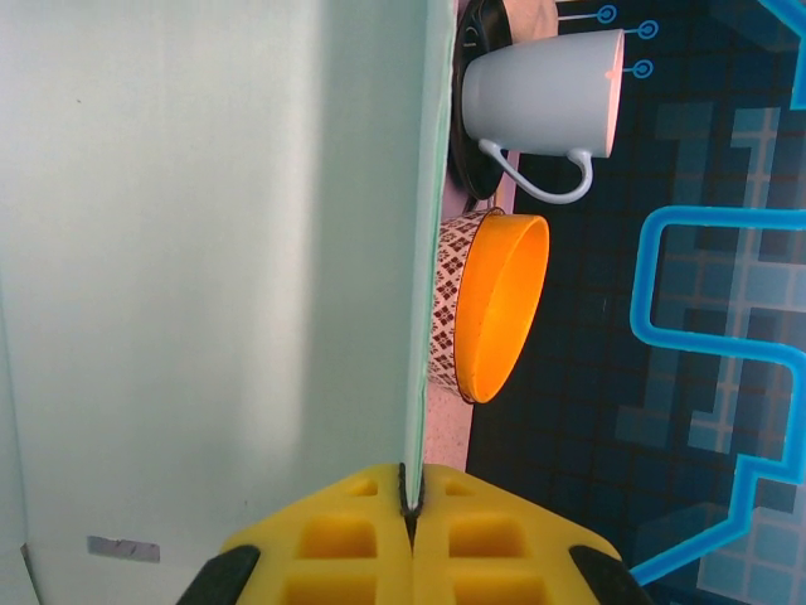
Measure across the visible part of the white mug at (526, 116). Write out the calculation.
Physical size ~ 10.5 cm
Opposite edges: (464, 116), (616, 116)
Apparent size = 616 - 464 = 152 px
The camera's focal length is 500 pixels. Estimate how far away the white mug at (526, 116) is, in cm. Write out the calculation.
Distance = focal length * physical size / apparent size = 500 * 10.5 / 152 = 34.5 cm
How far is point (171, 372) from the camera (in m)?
0.158
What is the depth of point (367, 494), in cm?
7.9
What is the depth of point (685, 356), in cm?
45.6
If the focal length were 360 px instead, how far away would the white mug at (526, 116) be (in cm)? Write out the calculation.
Distance = focal length * physical size / apparent size = 360 * 10.5 / 152 = 24.9 cm
